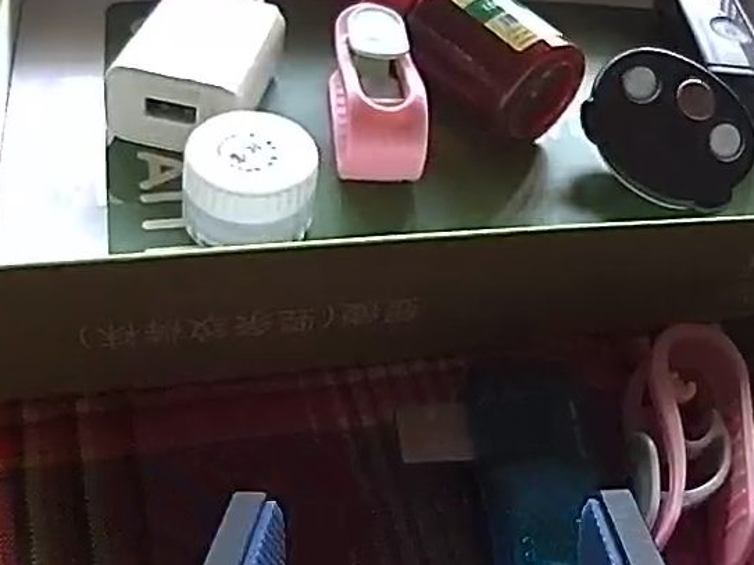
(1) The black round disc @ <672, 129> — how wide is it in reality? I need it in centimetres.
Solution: Roughly 4.5 cm
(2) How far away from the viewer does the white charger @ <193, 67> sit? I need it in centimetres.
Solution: Roughly 17.8 cm
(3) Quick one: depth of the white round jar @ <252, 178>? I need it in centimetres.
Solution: Roughly 16.0 cm
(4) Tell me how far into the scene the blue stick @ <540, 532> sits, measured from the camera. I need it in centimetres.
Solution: Roughly 13.5 cm
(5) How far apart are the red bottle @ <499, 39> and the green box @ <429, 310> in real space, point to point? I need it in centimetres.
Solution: Roughly 7.7 cm
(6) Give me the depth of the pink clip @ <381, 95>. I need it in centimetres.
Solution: Roughly 19.1 cm
